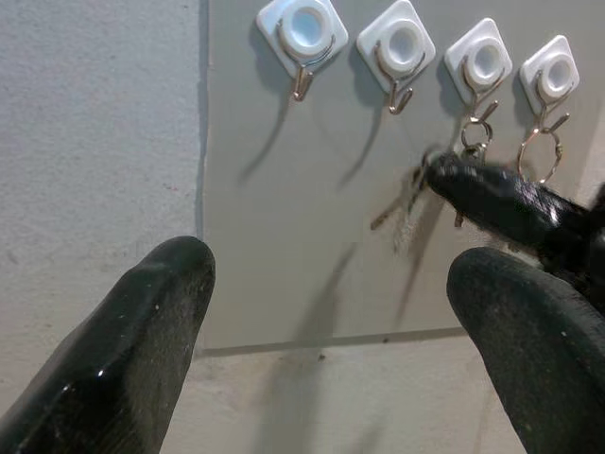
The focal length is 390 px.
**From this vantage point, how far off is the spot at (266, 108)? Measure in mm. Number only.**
227

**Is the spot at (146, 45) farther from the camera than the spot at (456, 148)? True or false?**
false

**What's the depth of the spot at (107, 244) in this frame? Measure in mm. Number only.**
227

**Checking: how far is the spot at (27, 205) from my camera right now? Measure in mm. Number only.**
209

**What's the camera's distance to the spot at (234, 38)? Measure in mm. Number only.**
212

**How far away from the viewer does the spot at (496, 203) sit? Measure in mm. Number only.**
187

